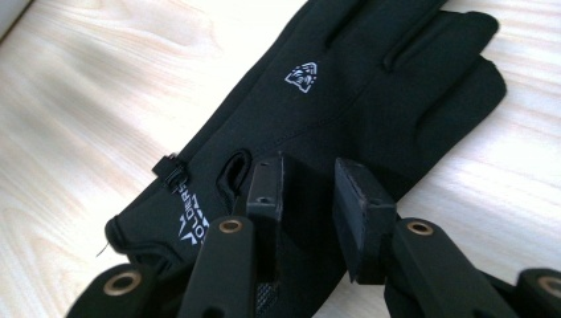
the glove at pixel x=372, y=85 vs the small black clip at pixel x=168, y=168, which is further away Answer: the small black clip
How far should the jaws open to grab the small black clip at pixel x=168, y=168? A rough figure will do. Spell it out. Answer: one centimetre
